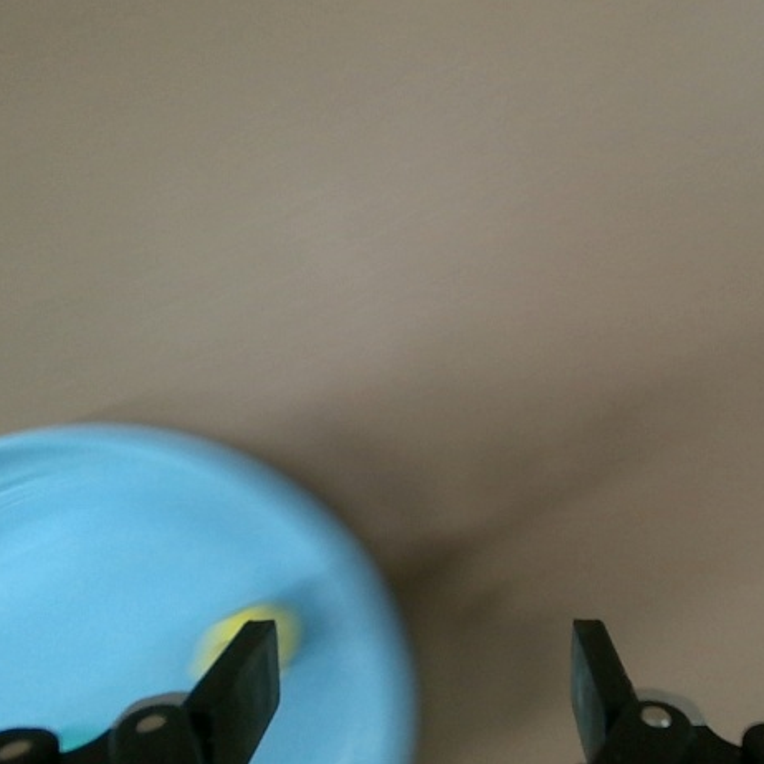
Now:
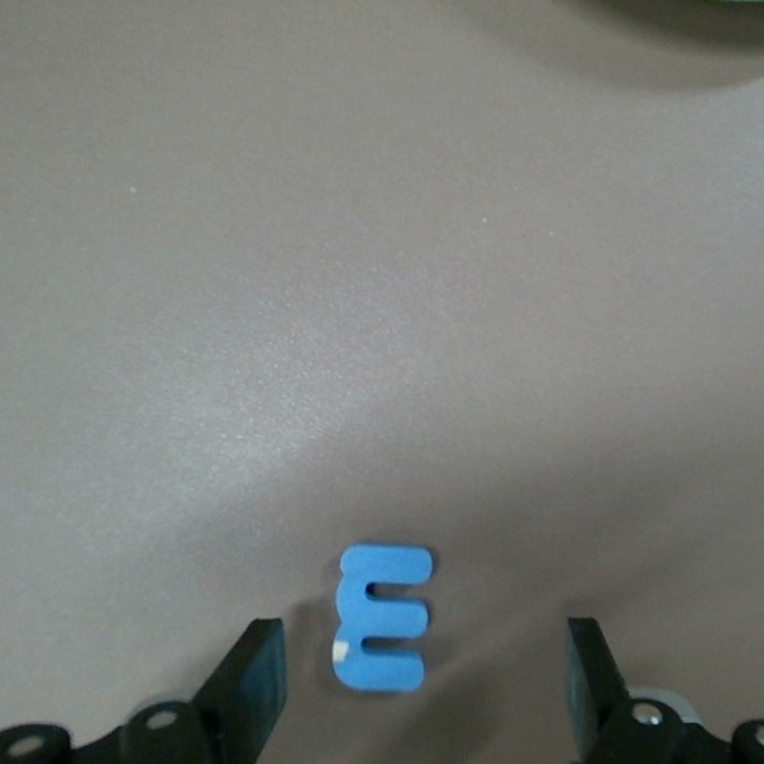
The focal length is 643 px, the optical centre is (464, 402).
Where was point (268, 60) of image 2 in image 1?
out of view
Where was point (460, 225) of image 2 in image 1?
out of view
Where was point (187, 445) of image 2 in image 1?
out of view
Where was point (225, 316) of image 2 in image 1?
out of view
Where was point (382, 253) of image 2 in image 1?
out of view
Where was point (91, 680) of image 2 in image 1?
[639, 74]
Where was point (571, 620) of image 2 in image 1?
on the gripper
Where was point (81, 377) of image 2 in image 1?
out of view
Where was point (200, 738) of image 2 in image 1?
on the gripper
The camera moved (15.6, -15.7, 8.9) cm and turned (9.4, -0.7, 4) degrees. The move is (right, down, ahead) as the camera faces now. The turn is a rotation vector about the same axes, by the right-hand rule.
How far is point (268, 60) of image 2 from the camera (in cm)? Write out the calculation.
Match in image 1: out of view, so can't triangulate
Depth: about 18.4 cm
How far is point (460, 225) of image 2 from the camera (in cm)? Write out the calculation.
Match in image 1: out of view, so can't triangulate
Depth: about 18.7 cm
